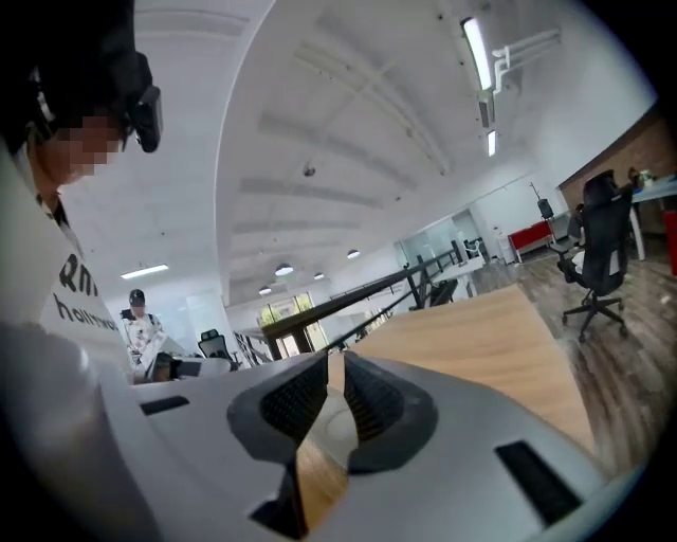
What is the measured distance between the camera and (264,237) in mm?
4628

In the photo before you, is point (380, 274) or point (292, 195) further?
point (380, 274)

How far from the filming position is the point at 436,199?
469.8 centimetres

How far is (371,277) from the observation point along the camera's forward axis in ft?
24.247

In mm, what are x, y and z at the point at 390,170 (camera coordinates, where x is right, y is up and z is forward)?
(1415, 2746, 3734)

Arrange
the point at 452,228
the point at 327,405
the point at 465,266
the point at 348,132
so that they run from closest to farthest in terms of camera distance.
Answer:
the point at 327,405 → the point at 465,266 → the point at 348,132 → the point at 452,228

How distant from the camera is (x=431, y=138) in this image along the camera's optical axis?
257.7 centimetres

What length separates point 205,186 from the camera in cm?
223.0

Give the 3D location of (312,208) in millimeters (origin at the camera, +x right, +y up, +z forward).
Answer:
(-724, 1881, 4361)

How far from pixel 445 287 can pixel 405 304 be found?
2144mm

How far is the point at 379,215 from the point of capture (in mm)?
6295

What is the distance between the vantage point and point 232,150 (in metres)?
0.798

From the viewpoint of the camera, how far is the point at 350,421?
0.751 ft

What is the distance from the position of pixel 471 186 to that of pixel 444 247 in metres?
2.765

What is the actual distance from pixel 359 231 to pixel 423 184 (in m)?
3.307

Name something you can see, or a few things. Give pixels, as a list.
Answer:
- person [141,323]

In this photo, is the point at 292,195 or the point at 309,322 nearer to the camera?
the point at 309,322

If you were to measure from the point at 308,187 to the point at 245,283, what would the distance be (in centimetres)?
501.3
